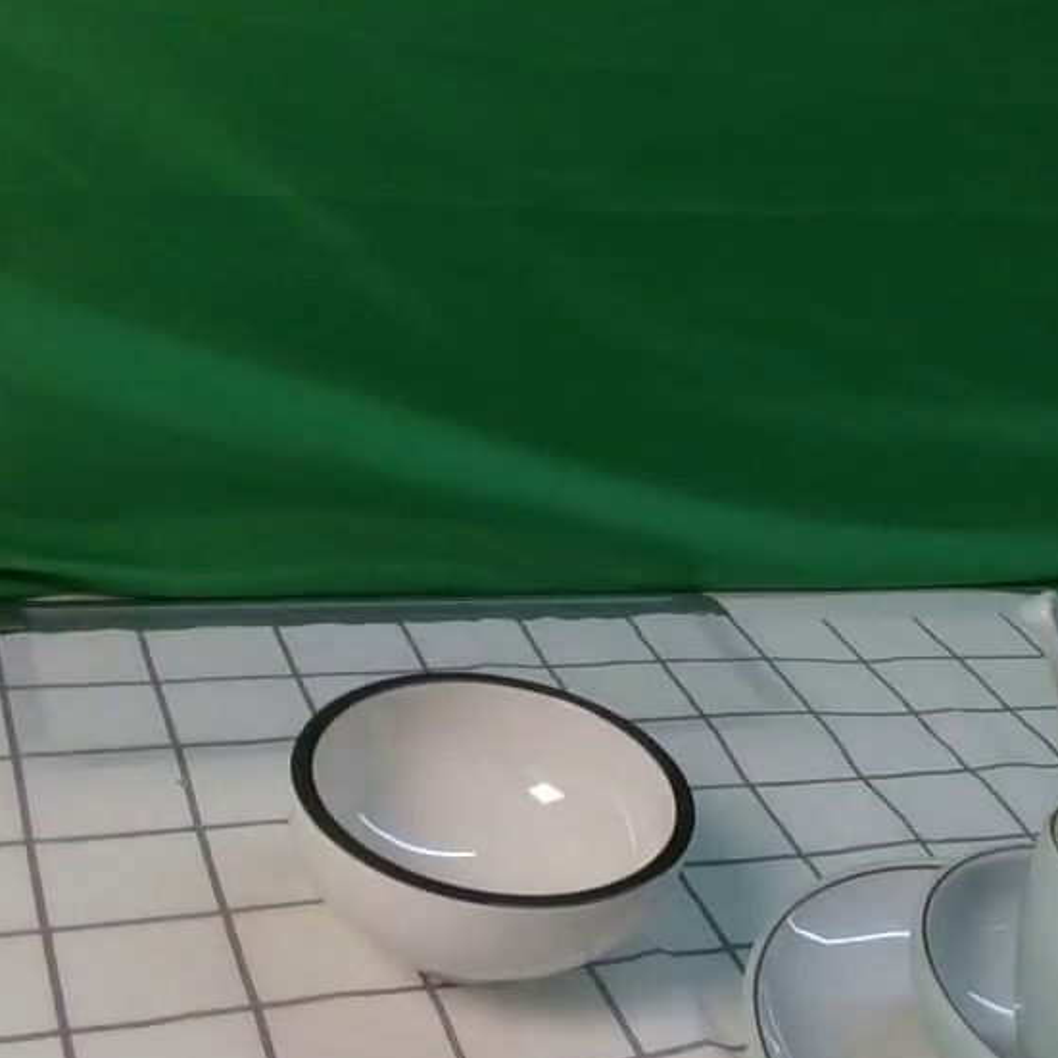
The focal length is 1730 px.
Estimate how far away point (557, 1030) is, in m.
0.47
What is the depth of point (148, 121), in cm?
59.5
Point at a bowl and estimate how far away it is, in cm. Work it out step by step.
Pixel: (494, 811)
Opposite edges: (294, 826), (692, 826)
Apparent span = 692 - 294 = 398 px
True span ≈ 10.7 cm
Depth = focal length * true span / apparent span = 1730 * 10.7 / 398 = 46.5 cm
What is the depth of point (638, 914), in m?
0.46
